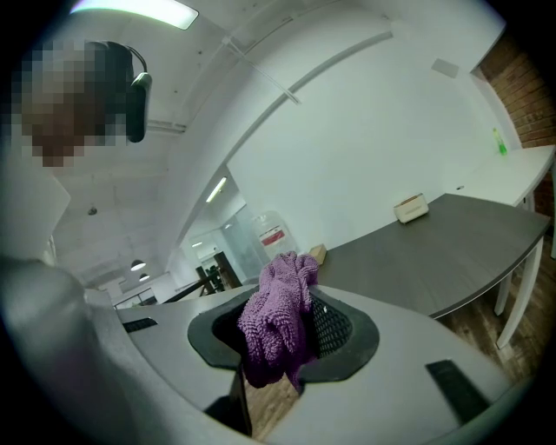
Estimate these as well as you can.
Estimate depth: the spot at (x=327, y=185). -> Estimated at 95.7 centimeters.
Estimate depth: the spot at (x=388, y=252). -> Estimated at 53.7 centimeters.
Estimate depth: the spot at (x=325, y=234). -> Estimated at 105.5 centimeters.
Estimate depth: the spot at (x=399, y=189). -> Estimated at 70.8 centimeters.
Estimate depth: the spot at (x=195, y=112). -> Estimated at 149.4 centimeters.
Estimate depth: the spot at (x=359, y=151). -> Estimated at 78.2 centimeters.
